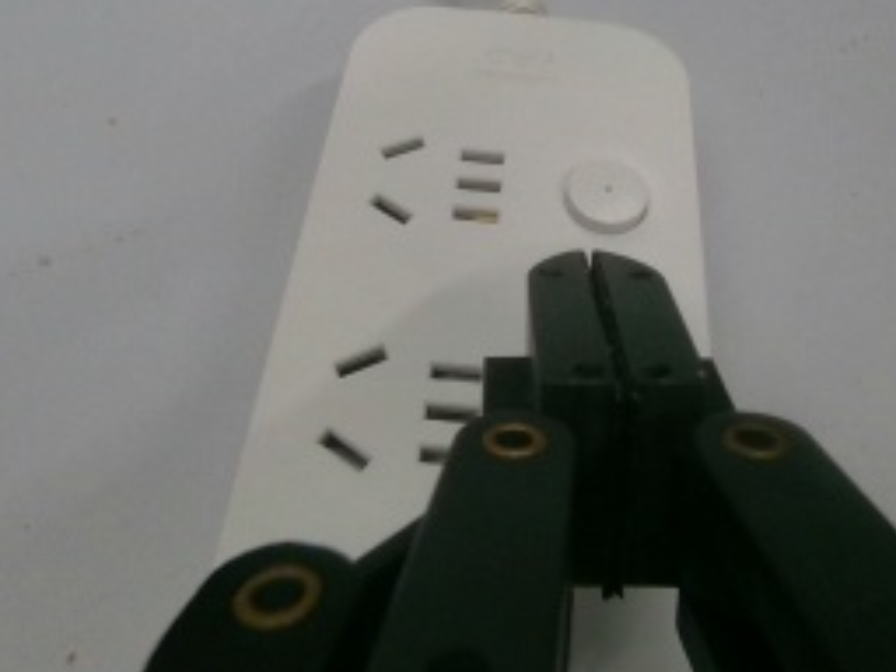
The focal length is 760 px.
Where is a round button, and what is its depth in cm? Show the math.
Location: (603, 194)
Opposite edges: (565, 197), (649, 197)
Apparent size = 649 − 565 = 84 px
Physical size ≈ 1.5 cm
Depth = focal length × physical size ÷ apparent size = 760 × 1.5 ÷ 84 = 13.6 cm
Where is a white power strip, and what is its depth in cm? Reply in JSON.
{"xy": [484, 260], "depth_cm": 12.4}
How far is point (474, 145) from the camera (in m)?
0.14
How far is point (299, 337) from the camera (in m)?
0.12
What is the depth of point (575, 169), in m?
0.13
